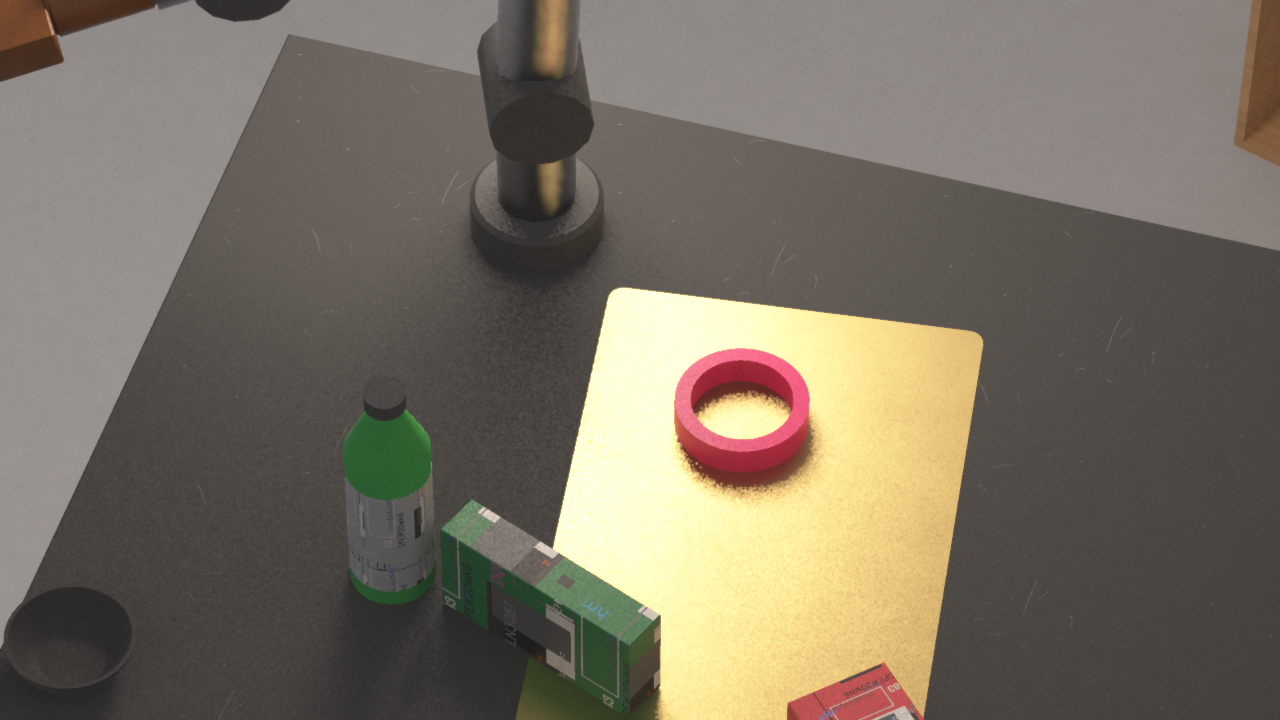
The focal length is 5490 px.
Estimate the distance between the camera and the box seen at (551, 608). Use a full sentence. The box seen at (551, 608) has a depth from the camera of 3.85m.
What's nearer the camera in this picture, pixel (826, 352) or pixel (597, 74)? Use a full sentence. Of pixel (826, 352) and pixel (597, 74), the shallower in depth is pixel (826, 352).
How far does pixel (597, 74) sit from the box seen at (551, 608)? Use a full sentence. The vector from the box seen at (551, 608) to pixel (597, 74) has a length of 1.80m.
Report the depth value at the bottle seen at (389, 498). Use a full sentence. Seen from the camera, the bottle seen at (389, 498) lies at a depth of 3.85m.
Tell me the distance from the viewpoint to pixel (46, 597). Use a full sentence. Relative to the camera, pixel (46, 597) sits at a depth of 3.91m.
